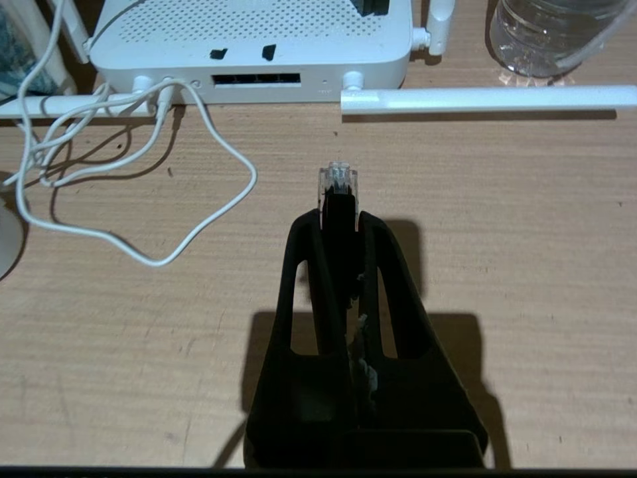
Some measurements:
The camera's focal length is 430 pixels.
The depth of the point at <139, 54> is 264 millimetres.
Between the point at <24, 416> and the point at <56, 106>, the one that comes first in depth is the point at <24, 416>.
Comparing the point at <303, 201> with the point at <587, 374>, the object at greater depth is the point at <303, 201>.
